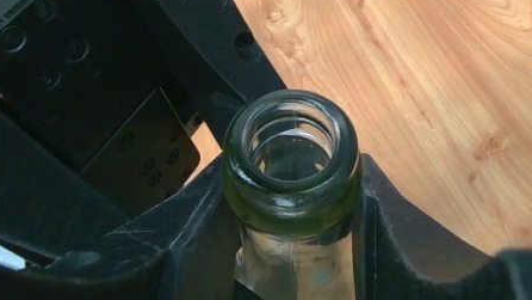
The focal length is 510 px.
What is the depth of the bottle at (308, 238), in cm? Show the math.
Physical span: about 2.6 cm
Endpoints: (241, 238), (351, 238)
Span in the image = 351 - 241 = 110 px
Depth = focal length * physical span / span in the image = 510 * 2.6 / 110 = 12.1 cm
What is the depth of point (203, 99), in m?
0.15
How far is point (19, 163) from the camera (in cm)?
10.8
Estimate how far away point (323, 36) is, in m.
0.56
